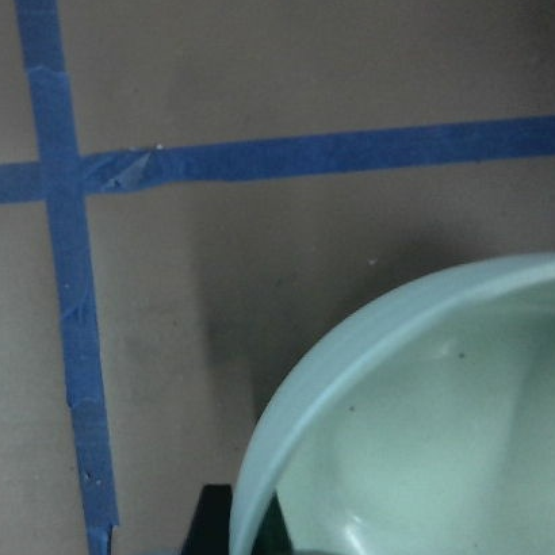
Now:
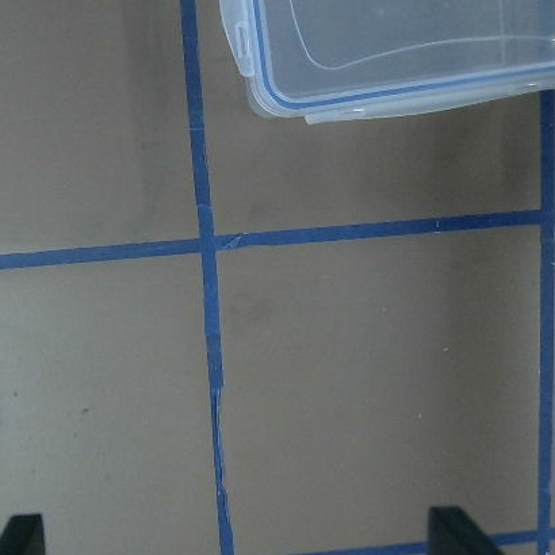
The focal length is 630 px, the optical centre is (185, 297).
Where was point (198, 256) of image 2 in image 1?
[41, 207]
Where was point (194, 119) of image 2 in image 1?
out of view
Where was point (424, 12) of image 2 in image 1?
out of view
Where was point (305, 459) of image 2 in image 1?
out of view
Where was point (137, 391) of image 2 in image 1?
out of view
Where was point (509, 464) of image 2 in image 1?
out of view
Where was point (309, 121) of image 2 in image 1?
out of view
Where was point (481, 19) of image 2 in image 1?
out of view
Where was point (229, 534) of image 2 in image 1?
out of view
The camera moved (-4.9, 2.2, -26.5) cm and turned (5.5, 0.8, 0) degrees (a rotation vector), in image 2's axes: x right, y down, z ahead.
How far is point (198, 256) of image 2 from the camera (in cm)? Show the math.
Same point in image 1: (41, 207)
Lens distortion: small
Without the rotation = (41, 207) rotated by (-5.5, -0.8, 0) degrees = (33, 268)
Parallax in x = 33 − 198 = -165 px
Pixels from centre = 33 − 185 = -152 px
Depth = (focal length × move right − pixels from centre × move ahead) ÷ parallax = (630 × (-4.9) − (-152) × (-26.5)) ÷ (-165) = (-3087 − 4028) ÷ (-165) = -7115 ÷ (-165) = 43.1 cm
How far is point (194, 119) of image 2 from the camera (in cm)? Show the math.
Same point in image 1: out of view, so can't triangulate
Depth by eye ≈ 41.7 cm
